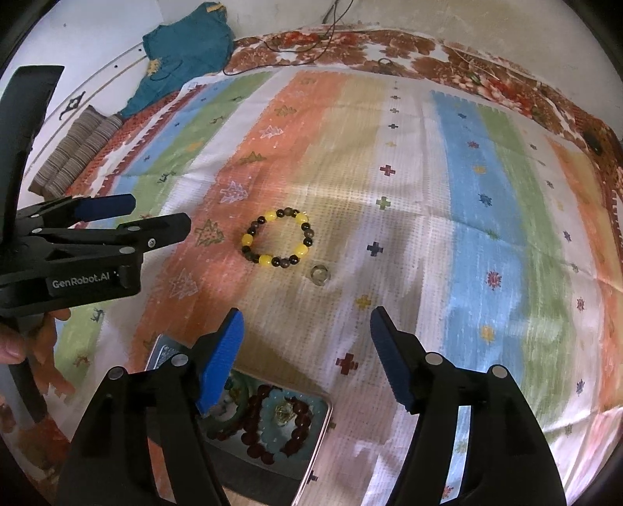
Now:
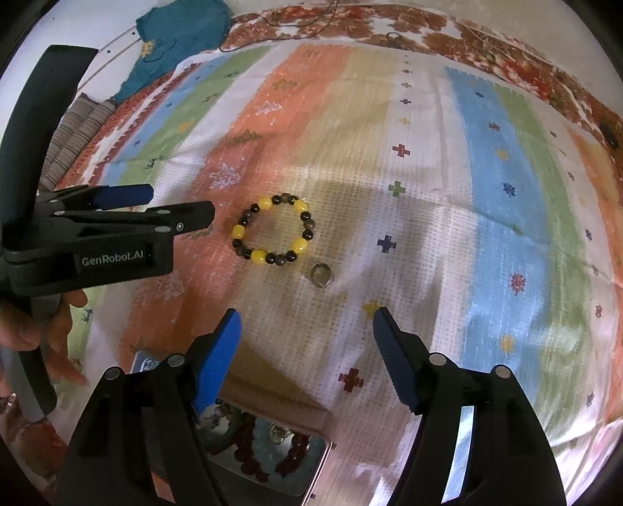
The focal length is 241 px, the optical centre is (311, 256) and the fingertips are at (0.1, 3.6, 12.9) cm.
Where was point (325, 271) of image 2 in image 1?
[322, 272]
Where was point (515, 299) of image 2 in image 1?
[492, 294]
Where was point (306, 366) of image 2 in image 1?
[307, 352]
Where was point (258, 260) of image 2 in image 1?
[265, 263]
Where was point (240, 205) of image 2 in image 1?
[249, 217]
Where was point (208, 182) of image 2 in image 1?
[218, 197]
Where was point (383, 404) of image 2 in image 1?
[376, 384]
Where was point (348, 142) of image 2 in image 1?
[342, 164]
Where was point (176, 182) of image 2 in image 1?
[188, 196]
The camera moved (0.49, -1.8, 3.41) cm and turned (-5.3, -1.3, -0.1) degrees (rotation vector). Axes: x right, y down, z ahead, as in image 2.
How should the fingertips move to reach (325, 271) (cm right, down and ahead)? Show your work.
In image 1: (322, 272)
Lens distortion: small
Without the rotation = (322, 272) rotated by (5.3, 1.3, 0.1) degrees = (327, 250)
Disparity in y = 250 - 271 = -21 px
Pixels from centre = 250 - 256 = -6 px
Depth = (focal length · move down - pixels from centre · move ahead) / disparity = (241 · (-1.8) - (-6) · 3.41) / (-21) = (-433.8 - (-20.46)) / (-21) = -413.34 / (-21) = 19.7 cm
Right of the camera = (x - centre x) · depth / focal length = (325 - 311) · 19.7 / 241 = 1.1 cm
Down from the camera = (y - centre y) · depth / focal length = (271 - 256) · 19.7 / 241 = 1.2 cm
From the fingertips = (right, down, depth) - fingertips = (1.1, 1.2, 19.7) - (0.1, 3.6, 12.9) = (1.0, -2.4, 6.8) cm
Would the fingertips close on that exact spot? no
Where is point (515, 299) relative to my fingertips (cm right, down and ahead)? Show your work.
In image 1: (492, 294)
Lens distortion: too large to triangulate
Estimated depth ≈ 15.2 cm
Right of the camera ≈ 18.1 cm
Down from the camera ≈ 3.8 cm
From the fingertips = (right, down, depth) - fingertips = (18.1, 3.8, 15.2) - (0.1, 3.6, 12.9) = (18.0, 0.2, 2.3) cm
Would the fingertips close on that exact spot? no
